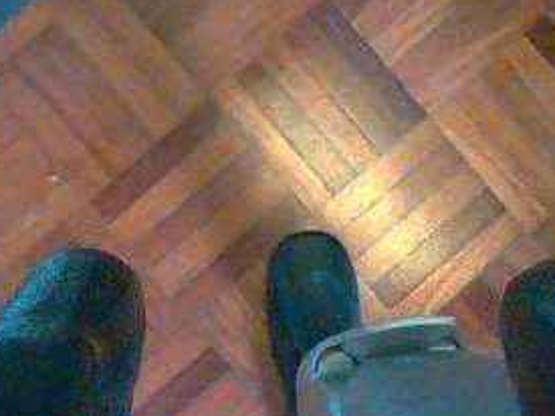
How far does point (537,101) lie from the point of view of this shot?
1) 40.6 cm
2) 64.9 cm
2) 64.9 cm
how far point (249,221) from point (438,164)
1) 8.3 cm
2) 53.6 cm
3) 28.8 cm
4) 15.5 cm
4) 15.5 cm
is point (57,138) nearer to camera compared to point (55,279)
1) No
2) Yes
1) No
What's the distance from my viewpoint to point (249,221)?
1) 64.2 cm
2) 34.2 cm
1) 64.2 cm
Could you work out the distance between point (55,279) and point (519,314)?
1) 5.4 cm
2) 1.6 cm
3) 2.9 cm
1) 5.4 cm
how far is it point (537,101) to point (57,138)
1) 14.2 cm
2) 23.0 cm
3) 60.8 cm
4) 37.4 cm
4) 37.4 cm
